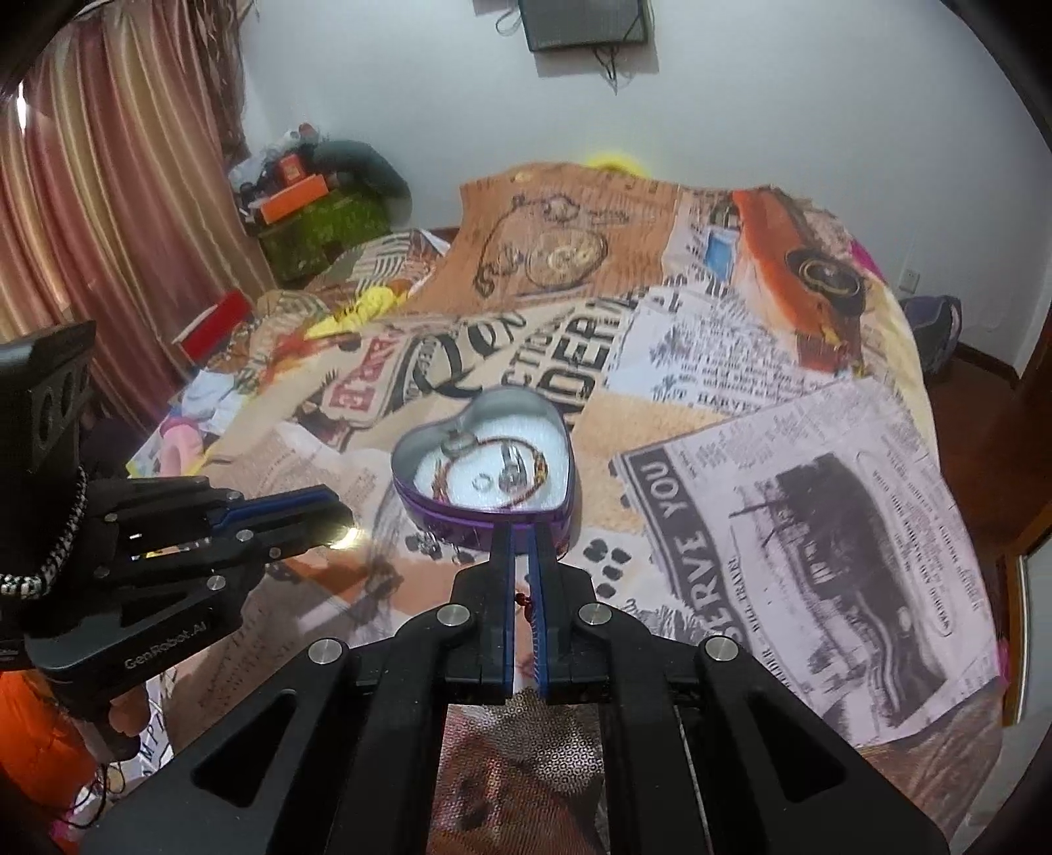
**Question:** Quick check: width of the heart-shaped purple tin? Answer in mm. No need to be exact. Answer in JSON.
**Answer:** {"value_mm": 97}

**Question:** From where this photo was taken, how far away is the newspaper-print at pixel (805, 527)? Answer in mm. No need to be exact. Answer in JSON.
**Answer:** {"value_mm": 175}

